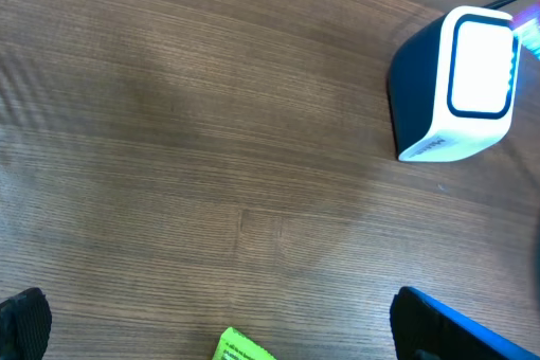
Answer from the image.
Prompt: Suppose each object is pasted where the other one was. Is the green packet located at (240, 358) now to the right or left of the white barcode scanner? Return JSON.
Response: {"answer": "right"}

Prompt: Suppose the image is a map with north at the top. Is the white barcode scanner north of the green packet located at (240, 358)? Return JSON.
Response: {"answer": "yes"}

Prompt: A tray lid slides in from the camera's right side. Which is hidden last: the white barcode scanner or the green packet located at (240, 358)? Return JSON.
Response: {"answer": "the green packet"}

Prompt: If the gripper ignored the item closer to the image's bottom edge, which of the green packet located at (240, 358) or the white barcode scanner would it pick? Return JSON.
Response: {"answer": "the white barcode scanner"}

